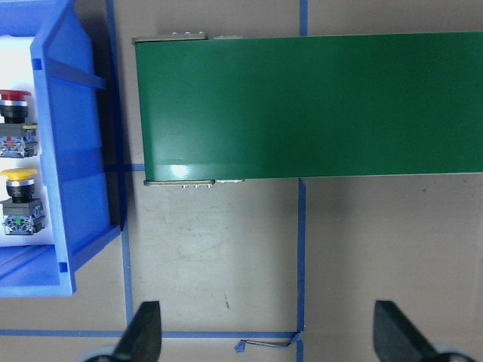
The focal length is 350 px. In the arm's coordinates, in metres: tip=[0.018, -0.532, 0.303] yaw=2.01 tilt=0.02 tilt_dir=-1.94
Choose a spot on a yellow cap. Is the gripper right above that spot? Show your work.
Yellow cap: at (16, 173)
Where the gripper would land: (258, 202)
Gap right in the image ≈ -0.284 m
Gap up in the image ≈ 0.049 m
Image right, in the arm's axes = (cos(yaw), sin(yaw)) = (cos(2.01), sin(2.01)) = (-0.425, 0.905)
Image up, in the arm's axes = (-sin(yaw), cos(yaw)) = (-0.905, -0.425)
Move = gap right · image right + gap up · image up = -0.284 · (-0.425, 0.905) + 0.049 · (-0.905, -0.425) = (0.076, -0.278) m
Target = tip + move = (0.018, -0.532) + (0.076, -0.278) = (0.094, -0.810) m
Length of the move = √(0.076² + (-0.278)²) = 0.288 m
Lined up (within 0.02 m)? 0.288 ≥ 0.02, so no
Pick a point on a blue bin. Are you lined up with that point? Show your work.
Blue bin: at (34, 271)
Where the gripper would land: (258, 202)
Gap right in the image ≈ -0.242 m
Gap up in the image ≈ -0.054 m
Image right, in the arm's axes = (cos(yaw), sin(yaw)) = (cos(2.01), sin(2.01)) = (-0.425, 0.905)
Image up, in the arm's axes = (-sin(yaw), cos(yaw)) = (-0.905, -0.425)
Move = gap right · image right + gap up · image up = -0.242 · (-0.425, 0.905) + (-0.054) · (-0.905, -0.425) = (0.152, -0.196) m
Target = tip + move = (0.018, -0.532) + (0.152, -0.196) = (0.170, -0.728) m
Length of the move = √(0.152² + (-0.196)²) = 0.248 m
Lined up (within 0.02 m)? 0.248 ≥ 0.02, so no
